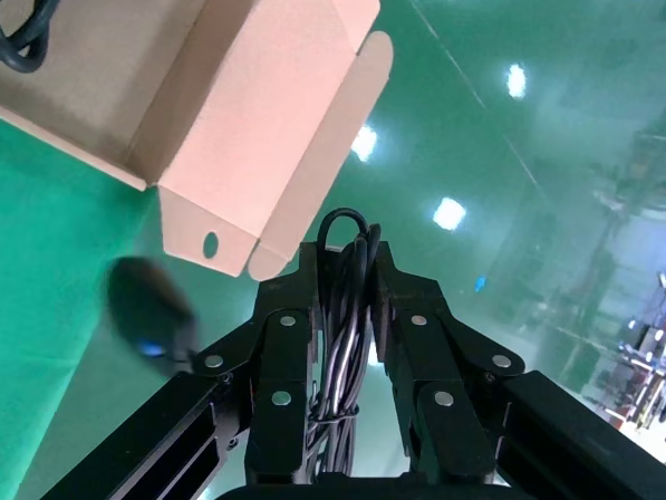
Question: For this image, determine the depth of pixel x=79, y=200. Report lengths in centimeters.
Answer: around 36.6 cm

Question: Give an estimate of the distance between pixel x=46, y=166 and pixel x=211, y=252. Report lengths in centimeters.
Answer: around 16.1 cm

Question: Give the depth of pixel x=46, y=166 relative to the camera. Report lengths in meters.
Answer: around 0.343 m

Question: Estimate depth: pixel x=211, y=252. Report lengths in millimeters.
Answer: around 460 mm

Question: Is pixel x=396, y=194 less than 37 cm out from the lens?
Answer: no

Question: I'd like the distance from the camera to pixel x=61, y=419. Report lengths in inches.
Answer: around 15.9 in

